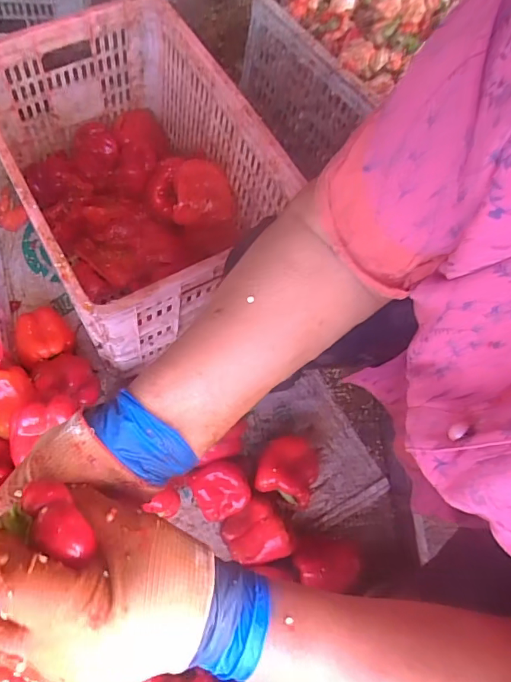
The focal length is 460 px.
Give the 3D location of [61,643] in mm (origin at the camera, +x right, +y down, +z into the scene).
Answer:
(-93, 144, 197)

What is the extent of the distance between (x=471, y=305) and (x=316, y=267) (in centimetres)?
9.6

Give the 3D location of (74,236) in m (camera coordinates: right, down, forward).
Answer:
(-0.363, -0.201, 0.838)

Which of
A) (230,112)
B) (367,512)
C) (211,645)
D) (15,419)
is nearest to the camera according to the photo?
(211,645)

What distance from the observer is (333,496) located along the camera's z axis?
78.7 centimetres

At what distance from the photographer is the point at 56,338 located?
2.337ft

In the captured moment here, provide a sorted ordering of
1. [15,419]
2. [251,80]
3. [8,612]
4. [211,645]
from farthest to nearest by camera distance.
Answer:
[251,80] > [15,419] > [211,645] > [8,612]

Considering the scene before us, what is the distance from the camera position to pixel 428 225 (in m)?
0.260

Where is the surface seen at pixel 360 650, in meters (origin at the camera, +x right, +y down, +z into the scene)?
(0.050, 0.164, 0.250)

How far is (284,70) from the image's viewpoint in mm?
871

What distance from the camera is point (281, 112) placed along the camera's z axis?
93.6cm

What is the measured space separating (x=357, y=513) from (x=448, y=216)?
644 mm

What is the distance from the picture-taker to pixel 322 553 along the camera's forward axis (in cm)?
68.5

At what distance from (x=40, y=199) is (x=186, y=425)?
2.524 ft

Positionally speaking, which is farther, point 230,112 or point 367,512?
point 367,512

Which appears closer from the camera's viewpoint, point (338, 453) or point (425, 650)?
point (425, 650)

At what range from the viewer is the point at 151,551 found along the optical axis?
0.763 ft

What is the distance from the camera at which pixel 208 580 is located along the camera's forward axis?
0.239 metres

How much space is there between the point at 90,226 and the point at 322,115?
0.465 m

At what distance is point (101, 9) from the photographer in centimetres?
70.4

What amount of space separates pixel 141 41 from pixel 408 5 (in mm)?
469

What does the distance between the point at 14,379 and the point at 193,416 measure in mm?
473

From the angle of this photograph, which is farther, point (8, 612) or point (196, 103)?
point (196, 103)
